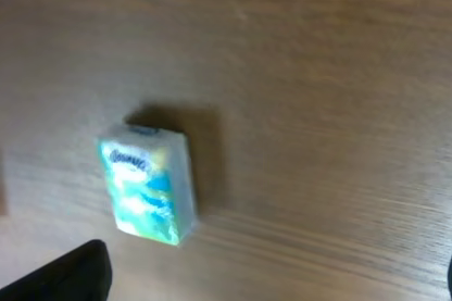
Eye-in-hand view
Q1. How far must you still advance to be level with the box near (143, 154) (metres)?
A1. Approx. 0.111 m.

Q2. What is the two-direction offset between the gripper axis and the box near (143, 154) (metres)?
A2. It's 0.078 m to the left and 0.028 m down.

